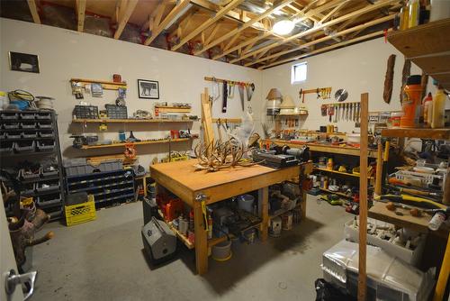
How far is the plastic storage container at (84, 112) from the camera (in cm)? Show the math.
Edges: (72, 111), (98, 111)
Actual size ≈ 40.0 cm
Size in the image = 98 - 72 = 26 px
Focal length ≈ 200 px
Depth = focal length * actual size / size in the image = 200 * 40.0 / 26 = 307.7 cm
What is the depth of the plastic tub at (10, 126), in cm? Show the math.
Edges: (2, 126), (19, 125)
Actual size ≈ 21.2 cm
Size in the image = sqrt((19 - 2)^2 + (126 - 125)^2) = 17 px
Depth = focal length * actual size / size in the image = 200 * 21.2 / 17 = 249.4 cm
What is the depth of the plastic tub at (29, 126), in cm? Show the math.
Edges: (20, 125), (36, 125)
Actual size ≈ 20.4 cm
Size in the image = 36 - 20 = 16 px
Depth = focal length * actual size / size in the image = 200 * 20.4 / 16 = 255.0 cm
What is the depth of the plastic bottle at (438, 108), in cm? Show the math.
Edges: (440, 89), (437, 128)
Actual size ≈ 17.4 cm
Size in the image = sqrt((440 - 437)^2 + (128 - 89)^2) = 39 px
Depth = focal length * actual size / size in the image = 200 * 17.4 / 39 = 89.2 cm
